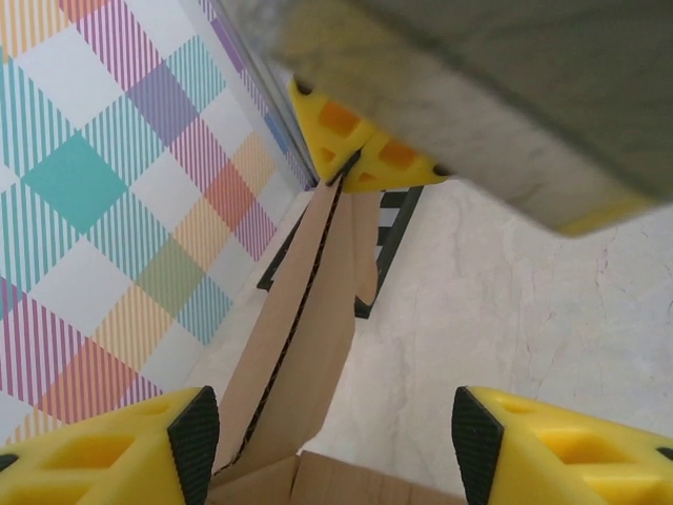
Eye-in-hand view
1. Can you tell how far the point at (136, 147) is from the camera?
Approximately 550 mm.
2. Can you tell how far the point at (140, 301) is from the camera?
Approximately 555 mm.
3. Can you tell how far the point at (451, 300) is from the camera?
Approximately 527 mm.
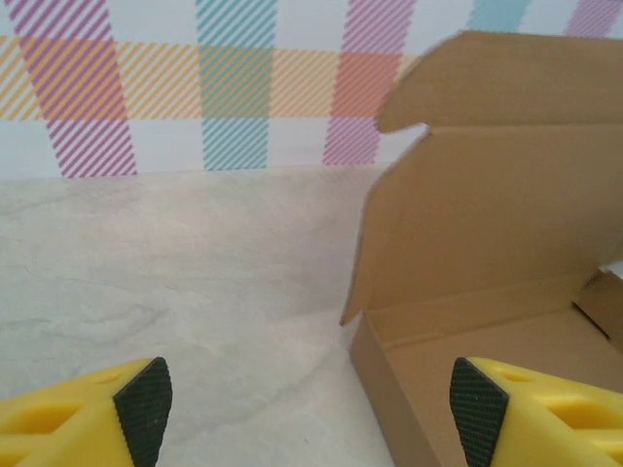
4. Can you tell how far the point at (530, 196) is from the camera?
Approximately 268 mm.
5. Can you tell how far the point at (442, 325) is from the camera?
Approximately 356 mm.
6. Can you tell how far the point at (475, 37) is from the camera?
Approximately 169 mm.
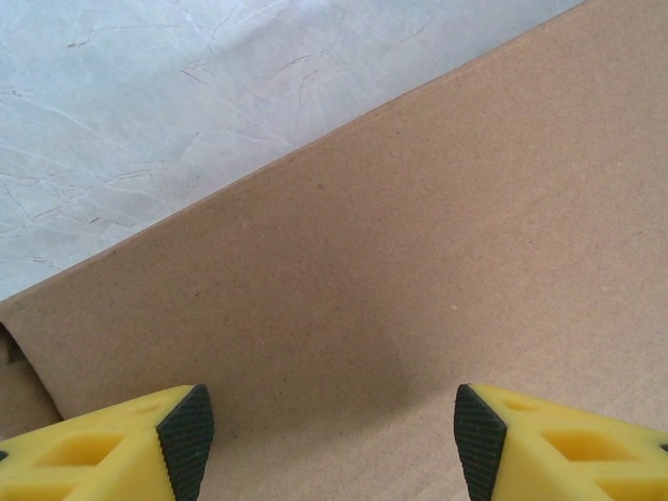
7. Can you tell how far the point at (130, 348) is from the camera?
Approximately 117 mm.
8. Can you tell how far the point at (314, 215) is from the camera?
Approximately 130 mm.
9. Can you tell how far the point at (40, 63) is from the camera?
Approximately 130 mm.
